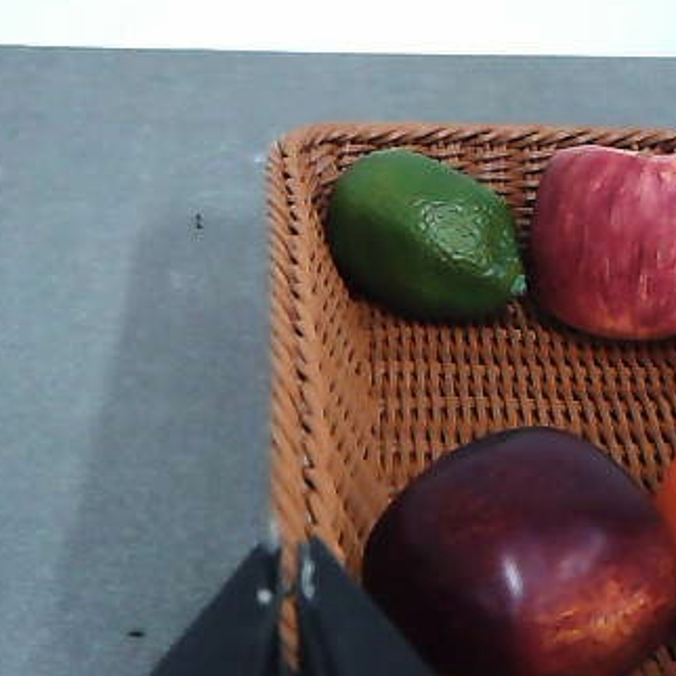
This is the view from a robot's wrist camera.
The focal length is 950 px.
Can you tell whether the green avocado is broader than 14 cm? No.
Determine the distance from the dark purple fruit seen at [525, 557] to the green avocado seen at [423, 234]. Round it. 17 cm.
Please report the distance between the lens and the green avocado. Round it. 35 cm.
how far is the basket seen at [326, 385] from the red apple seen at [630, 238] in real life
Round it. 14 cm.
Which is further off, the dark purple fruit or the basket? The basket.
